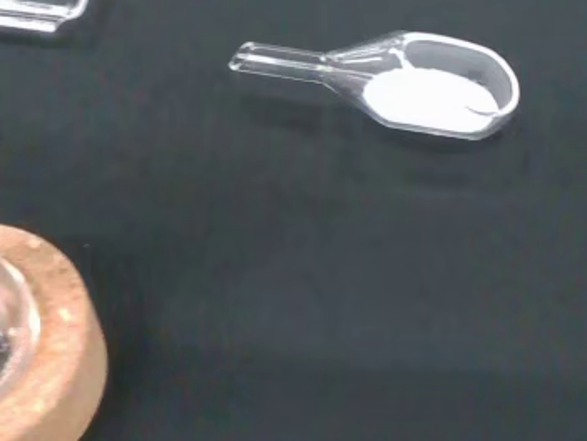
**In terms of depth, which comes first from the camera: the surface at (341, 383) or the weighing funnel @ (413, 92)?**
surface at (341, 383)

**In terms of depth, which comes first from the camera: the surface at (233, 381) or the surface at (19, 76)?**
surface at (233, 381)

**In terms of depth, which comes first from the camera: the surface at (2, 229) or the surface at (551, 0)?**
surface at (2, 229)

**Quick one: depth of the surface at (96, 406)? Use m. Just the number.**
0.35

**What's the range from the camera to the surface at (102, 221)? Use m. Just the number.**
0.39

**Give me the direct distance from the weighing funnel @ (413, 92) to the surface at (102, 221). Use m. Just the number.**
0.13

**How far does the surface at (19, 76) sit from the surface at (233, 381)? Use m. Just the number.**
0.17

**Please give distance of the surface at (2, 229) from the surface at (96, 406). Use m. Just the number.**
0.07

